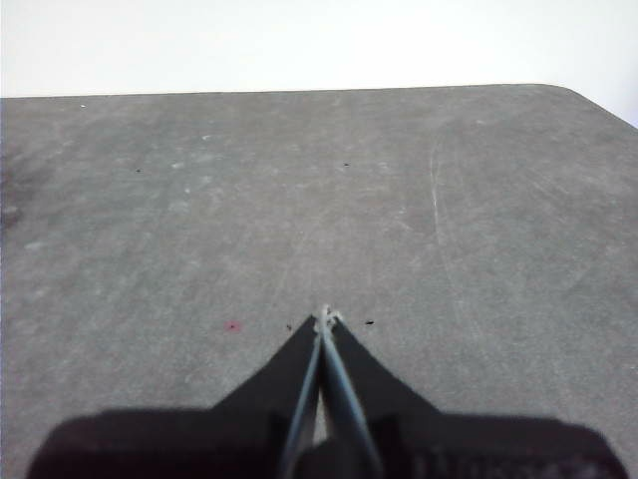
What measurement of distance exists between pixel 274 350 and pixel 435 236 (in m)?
0.174

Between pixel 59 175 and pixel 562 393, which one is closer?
pixel 562 393

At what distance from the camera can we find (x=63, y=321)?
0.299m

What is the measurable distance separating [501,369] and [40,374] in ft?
0.884

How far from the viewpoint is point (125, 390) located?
10.02 inches

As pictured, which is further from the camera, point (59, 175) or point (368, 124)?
point (368, 124)

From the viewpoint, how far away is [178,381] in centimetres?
25.9

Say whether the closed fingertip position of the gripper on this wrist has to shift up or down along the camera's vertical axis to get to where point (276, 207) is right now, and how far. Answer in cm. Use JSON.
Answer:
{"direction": "up", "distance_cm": 5.5}

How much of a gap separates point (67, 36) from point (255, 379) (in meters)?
0.738

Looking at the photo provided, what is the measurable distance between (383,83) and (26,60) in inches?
21.16

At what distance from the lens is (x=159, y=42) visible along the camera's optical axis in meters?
0.660

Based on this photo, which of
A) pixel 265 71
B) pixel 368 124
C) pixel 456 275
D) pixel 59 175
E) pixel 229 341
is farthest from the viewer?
pixel 265 71

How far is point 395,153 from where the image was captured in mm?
521

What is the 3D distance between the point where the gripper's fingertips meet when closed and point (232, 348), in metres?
0.162

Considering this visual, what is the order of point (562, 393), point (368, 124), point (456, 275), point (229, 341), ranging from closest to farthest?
1. point (562, 393)
2. point (229, 341)
3. point (456, 275)
4. point (368, 124)

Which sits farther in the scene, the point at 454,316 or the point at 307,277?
the point at 307,277

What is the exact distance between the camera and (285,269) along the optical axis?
1.125 feet

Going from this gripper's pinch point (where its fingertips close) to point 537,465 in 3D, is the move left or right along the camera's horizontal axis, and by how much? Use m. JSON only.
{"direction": "right", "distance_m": 0.025}

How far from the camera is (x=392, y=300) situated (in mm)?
313

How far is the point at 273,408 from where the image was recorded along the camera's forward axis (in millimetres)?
79

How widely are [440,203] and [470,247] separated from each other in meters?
0.074

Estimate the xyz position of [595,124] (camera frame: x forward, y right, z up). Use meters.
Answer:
(0.587, 0.349, 0.148)

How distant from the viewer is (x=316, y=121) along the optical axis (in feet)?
2.009

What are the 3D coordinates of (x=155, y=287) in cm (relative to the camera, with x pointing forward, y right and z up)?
(32.7, -12.5, -3.6)

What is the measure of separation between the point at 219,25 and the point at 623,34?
1.966 feet

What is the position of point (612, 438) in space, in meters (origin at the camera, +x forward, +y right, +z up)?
(0.227, 0.144, -0.101)

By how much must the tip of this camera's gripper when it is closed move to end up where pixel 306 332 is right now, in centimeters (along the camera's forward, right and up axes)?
(-1.9, -0.5, 0.2)
